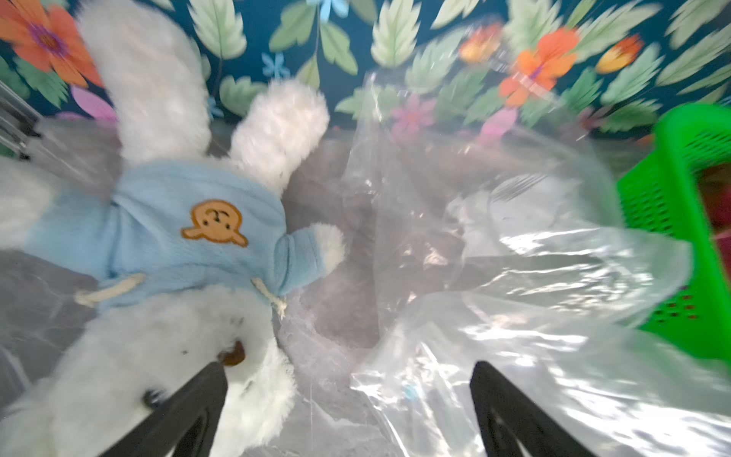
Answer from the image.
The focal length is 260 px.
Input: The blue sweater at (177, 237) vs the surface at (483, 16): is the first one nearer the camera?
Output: yes
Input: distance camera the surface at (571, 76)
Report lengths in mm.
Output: 295 mm
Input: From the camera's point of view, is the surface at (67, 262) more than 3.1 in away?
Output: yes
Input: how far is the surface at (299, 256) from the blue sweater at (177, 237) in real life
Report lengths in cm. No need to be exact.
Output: 8 cm
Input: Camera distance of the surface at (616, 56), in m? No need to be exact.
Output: 0.28 m
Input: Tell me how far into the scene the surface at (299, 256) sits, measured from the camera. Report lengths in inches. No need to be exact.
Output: 8 in
